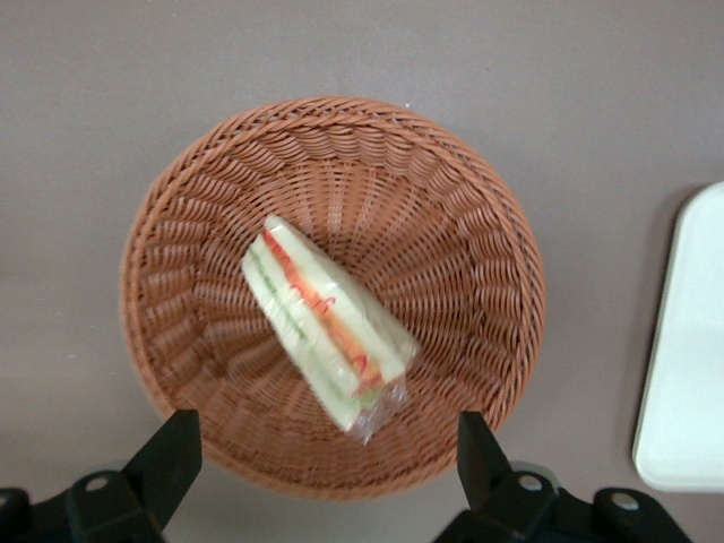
Q1. In the robot's wrist image, does the tool tip move up or down to aim at the wicker basket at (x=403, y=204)?
A1. up

Q2. is the gripper right of the wicker basket
A2. no

Q3. would 7 centimetres of forward travel leave the gripper short of the wicker basket
A3. yes

